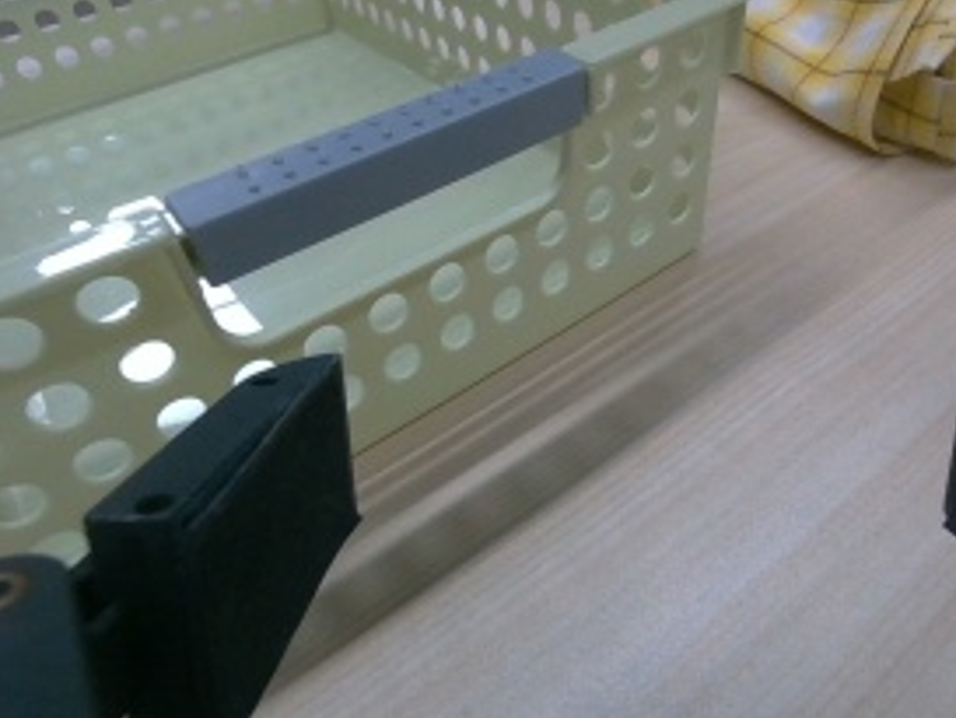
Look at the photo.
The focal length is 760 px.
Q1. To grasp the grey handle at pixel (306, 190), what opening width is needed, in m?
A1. 0.015m.

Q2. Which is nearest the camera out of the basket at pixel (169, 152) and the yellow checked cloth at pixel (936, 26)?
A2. The yellow checked cloth.

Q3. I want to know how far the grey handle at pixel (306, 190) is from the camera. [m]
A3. 0.121m.

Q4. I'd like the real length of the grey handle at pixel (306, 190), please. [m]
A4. 0.077m.

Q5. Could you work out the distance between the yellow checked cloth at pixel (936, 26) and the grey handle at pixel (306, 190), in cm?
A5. 21.1cm.

